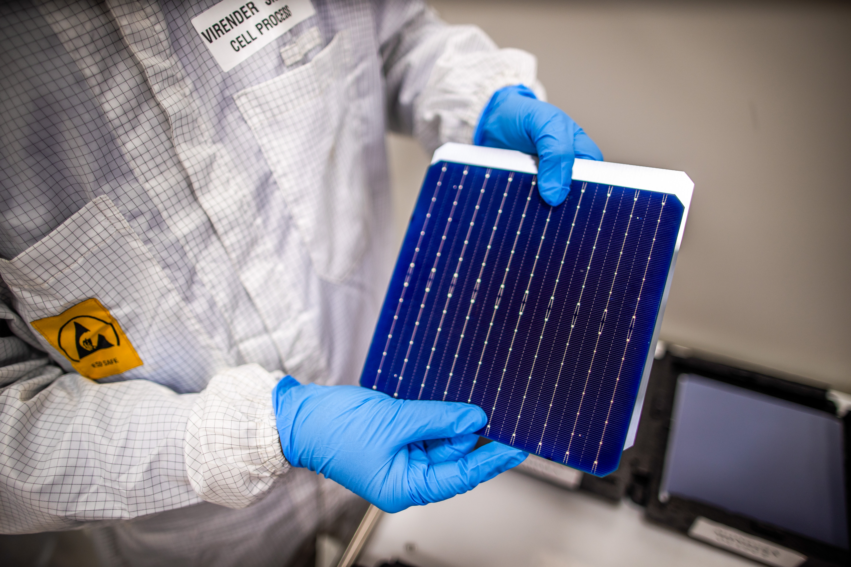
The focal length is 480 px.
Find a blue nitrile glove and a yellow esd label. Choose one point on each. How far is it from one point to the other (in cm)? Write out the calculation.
Blue nitrile glove: pixel (386, 442), depth ≈ 32.5 cm
Yellow esd label: pixel (89, 340), depth ≈ 33.1 cm
Gap in the image plane ≈ 21.6 cm
Depth gap = 33.1 - 32.5 = 0.6 cm
Distance = √(gap in the image plane² + depth gap²) = √(21.6² + 0.6²) = 21.6 cm
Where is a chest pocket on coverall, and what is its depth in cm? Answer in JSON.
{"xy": [316, 153], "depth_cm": 39.0}
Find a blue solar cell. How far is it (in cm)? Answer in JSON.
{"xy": [527, 307], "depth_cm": 31.7}
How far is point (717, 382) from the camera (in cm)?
46.5
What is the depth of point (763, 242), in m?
0.448
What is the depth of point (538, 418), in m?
0.299
